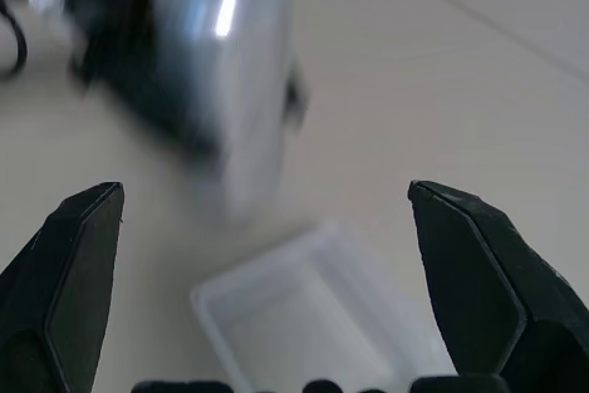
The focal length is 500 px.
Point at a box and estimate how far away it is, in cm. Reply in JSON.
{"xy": [319, 317], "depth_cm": 30.9}
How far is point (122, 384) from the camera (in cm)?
28.1
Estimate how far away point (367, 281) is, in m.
0.32
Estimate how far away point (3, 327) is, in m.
0.08
